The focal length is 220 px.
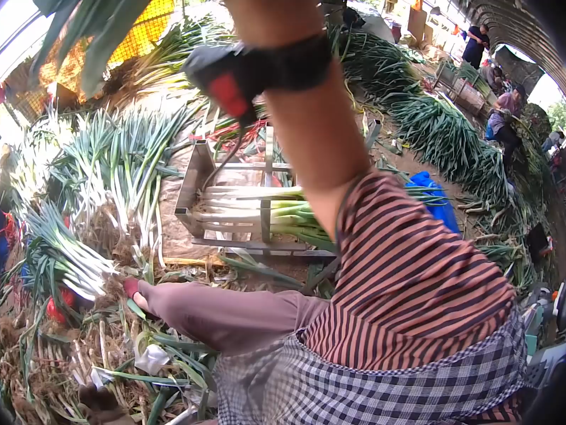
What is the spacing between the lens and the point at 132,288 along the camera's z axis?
69.8 centimetres

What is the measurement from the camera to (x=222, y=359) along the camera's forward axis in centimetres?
40.9

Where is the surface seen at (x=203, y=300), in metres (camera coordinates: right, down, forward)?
(-0.166, 0.187, 0.412)

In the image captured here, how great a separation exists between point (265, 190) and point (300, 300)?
16.49 inches

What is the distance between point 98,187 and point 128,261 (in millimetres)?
395

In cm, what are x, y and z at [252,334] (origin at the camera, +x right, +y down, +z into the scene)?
(-6.1, 26.3, 41.2)

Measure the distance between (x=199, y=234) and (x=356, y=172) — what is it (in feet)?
2.02

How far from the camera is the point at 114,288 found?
662 millimetres

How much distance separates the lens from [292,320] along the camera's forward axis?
0.44 m

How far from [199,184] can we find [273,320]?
1.845ft

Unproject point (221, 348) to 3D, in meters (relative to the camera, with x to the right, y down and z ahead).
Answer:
(-0.141, 0.324, 0.428)

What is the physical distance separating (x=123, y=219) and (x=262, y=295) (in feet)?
2.60

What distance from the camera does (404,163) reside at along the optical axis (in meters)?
1.23

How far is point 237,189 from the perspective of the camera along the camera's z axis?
2.480 ft

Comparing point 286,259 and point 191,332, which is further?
point 286,259

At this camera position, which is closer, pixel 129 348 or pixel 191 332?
pixel 191 332

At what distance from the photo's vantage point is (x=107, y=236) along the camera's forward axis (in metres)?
0.80

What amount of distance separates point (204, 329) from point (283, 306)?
0.18 meters

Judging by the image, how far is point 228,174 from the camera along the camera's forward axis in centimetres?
103.9

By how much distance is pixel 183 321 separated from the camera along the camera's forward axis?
0.39m
